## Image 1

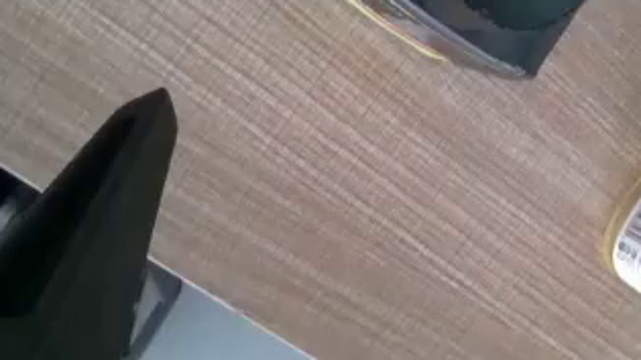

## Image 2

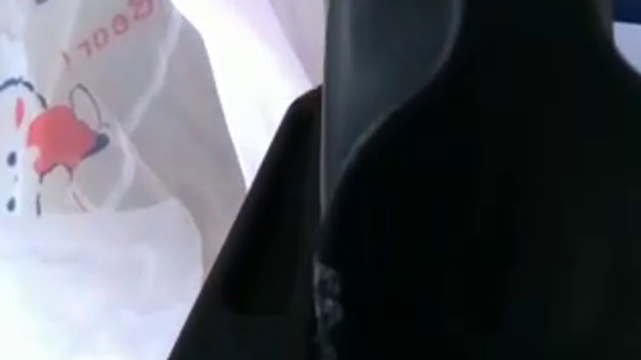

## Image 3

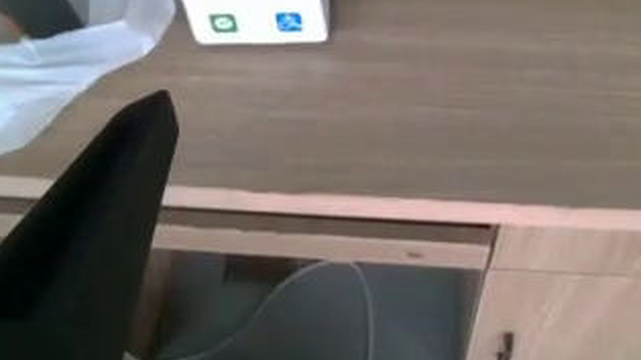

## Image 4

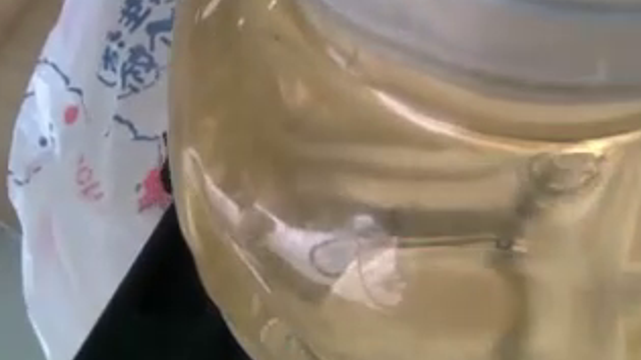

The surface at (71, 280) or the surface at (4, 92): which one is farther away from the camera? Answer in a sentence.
As for the surface at (71, 280) and the surface at (4, 92), the farther away is the surface at (4, 92).
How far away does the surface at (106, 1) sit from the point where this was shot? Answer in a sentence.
The distance between the lens and the surface at (106, 1) is 387 mm.
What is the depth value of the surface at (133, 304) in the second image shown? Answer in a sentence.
The surface at (133, 304) in the second image shown sits 298 mm from the camera.
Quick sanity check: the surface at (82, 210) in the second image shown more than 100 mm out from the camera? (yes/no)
Yes
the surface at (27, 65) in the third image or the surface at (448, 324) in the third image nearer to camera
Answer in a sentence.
Between the surface at (27, 65) in the third image and the surface at (448, 324) in the third image, the one more in the foreground is the surface at (27, 65) in the third image.
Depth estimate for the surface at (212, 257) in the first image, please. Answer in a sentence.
The image puts the surface at (212, 257) in the first image at a depth of 270 mm.
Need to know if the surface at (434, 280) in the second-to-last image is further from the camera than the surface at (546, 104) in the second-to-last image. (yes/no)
Yes
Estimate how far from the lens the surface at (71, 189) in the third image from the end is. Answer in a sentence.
The distance from the camera to the surface at (71, 189) in the third image from the end is 336 mm.
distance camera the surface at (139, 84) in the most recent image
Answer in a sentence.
Along the camera's viewing axis, the surface at (139, 84) in the most recent image is 454 mm out.
